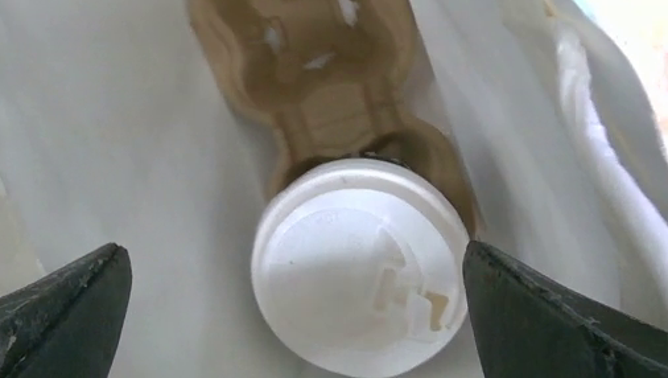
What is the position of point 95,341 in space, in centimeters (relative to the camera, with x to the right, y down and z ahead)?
(-5.1, 3.3, 12.1)

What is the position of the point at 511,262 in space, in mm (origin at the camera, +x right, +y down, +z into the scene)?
(39, 16, 127)

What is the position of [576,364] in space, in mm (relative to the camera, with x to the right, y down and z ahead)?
(37, 27, 90)

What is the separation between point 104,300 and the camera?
12.6 cm

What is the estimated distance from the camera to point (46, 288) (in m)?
0.104

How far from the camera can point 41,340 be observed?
96 mm

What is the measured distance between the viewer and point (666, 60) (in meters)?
0.471

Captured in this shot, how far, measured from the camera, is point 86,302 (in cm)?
11.5

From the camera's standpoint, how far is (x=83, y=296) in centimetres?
11.4

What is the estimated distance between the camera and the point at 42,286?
0.105 metres

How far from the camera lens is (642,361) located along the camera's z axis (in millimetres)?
76

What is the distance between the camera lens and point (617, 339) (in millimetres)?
86
